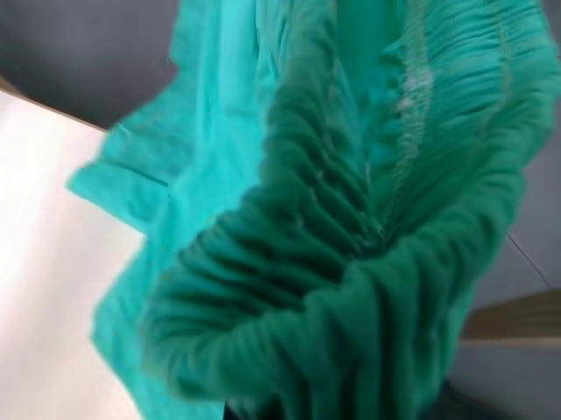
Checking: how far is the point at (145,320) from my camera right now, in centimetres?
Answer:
8.2
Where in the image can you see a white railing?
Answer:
Not in view.
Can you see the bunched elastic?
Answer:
Yes.
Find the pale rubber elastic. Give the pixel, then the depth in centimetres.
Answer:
Not visible.
